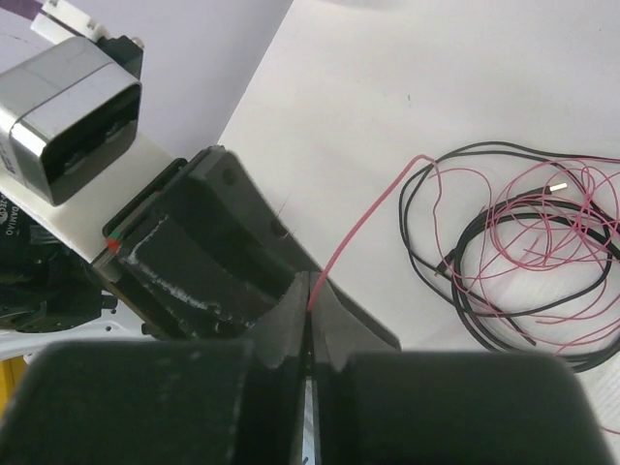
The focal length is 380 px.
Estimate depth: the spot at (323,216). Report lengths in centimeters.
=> Somewhere near 49.1cm.
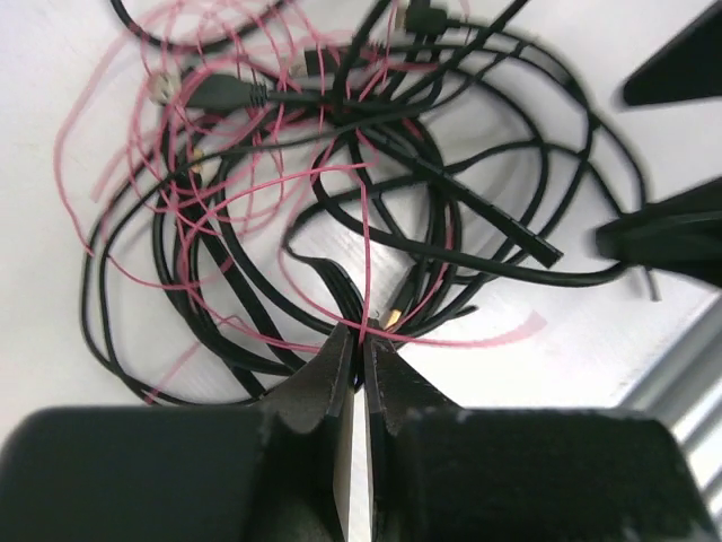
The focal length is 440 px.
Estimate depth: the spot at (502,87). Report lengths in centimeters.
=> Somewhere near 25.0cm.
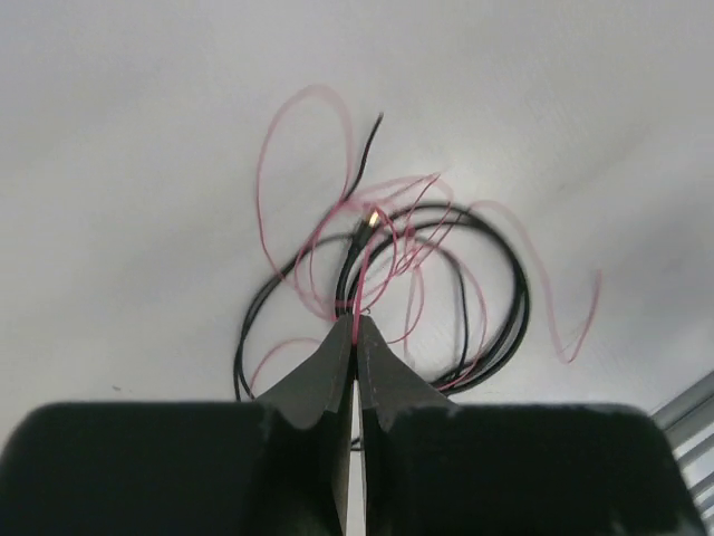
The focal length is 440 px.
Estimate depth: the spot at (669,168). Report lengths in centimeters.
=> Somewhere near 35.3cm.
